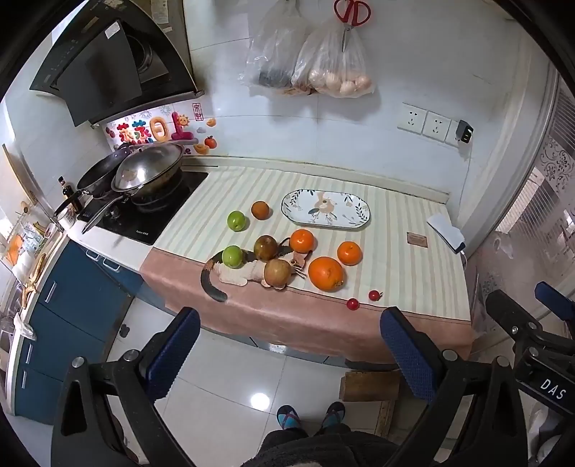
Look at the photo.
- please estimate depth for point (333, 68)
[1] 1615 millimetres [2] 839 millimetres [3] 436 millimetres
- 3
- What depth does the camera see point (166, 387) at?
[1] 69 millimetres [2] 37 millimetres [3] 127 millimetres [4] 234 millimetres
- 1
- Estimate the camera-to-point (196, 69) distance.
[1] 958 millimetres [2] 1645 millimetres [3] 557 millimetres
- 3
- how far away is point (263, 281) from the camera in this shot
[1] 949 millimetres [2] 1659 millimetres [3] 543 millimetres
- 3
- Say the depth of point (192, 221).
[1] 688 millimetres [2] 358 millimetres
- 1
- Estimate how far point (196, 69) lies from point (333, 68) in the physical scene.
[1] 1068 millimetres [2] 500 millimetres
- 2
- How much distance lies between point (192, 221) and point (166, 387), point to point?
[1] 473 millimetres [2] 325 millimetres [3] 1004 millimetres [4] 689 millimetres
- 4
